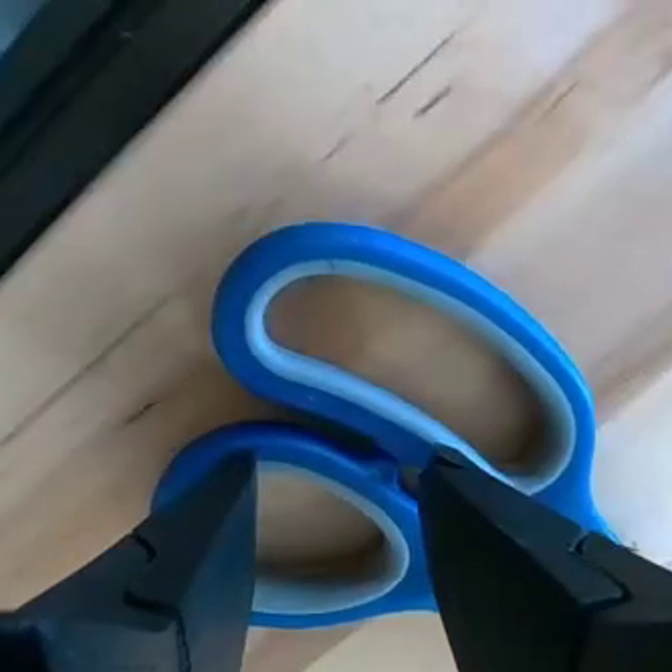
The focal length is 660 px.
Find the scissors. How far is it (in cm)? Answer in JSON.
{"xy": [319, 249], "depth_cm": 9.8}
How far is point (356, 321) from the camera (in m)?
0.108
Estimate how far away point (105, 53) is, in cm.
9.7
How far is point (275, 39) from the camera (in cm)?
9.7
